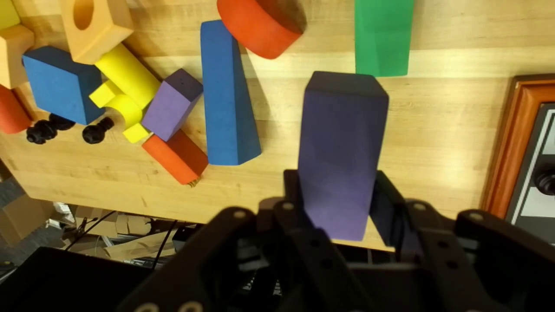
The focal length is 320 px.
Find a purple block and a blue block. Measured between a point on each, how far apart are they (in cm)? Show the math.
Purple block: at (345, 96), depth ≈ 13.7 cm
Blue block: at (232, 132), depth ≈ 33.2 cm
Difference in the image plane ≈ 7.7 cm
Depth difference = 33.2 - 13.7 = 19.5 cm
Total distance = sqrt(difference in the image plane^2 + depth difference^2) = sqrt(7.7^2 + 19.5^2) = 21.0 cm
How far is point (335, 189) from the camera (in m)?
0.152
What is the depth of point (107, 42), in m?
0.306
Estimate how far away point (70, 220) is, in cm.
220.3
